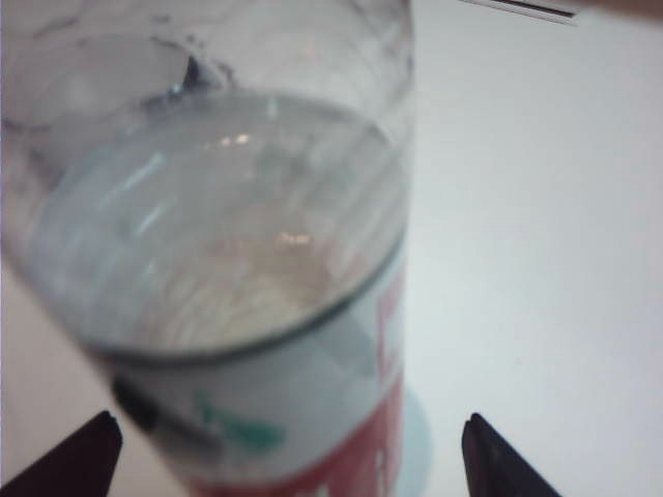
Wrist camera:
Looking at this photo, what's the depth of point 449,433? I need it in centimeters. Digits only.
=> 18.2
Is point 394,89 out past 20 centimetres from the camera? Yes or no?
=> Yes
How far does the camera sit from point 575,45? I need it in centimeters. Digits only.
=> 42.5
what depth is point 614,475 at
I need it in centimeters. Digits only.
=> 16.8
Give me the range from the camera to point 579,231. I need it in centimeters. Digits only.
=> 25.7
